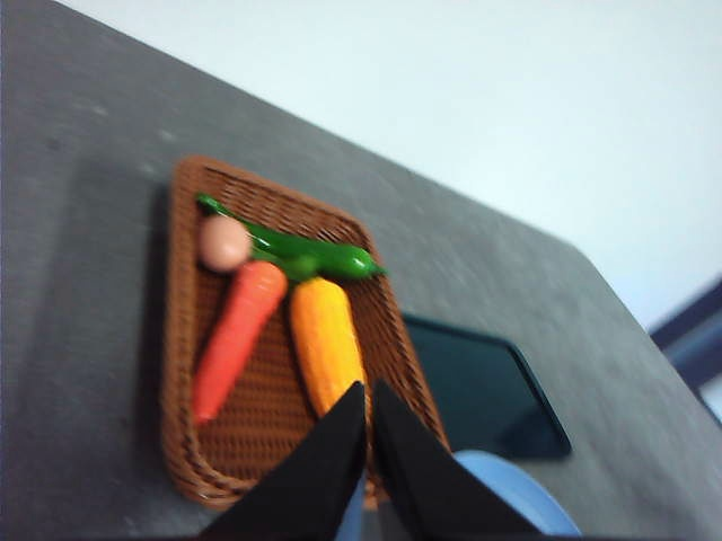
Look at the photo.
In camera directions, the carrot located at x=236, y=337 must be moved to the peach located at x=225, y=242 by 2.2 cm left, 6.8 cm up and 5.2 cm forward.
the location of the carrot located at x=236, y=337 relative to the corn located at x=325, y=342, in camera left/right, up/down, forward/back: 5.8 cm left, 0.7 cm up and 3.1 cm back
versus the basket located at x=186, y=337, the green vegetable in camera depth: farther
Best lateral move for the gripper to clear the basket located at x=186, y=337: right.
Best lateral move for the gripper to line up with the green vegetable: left.
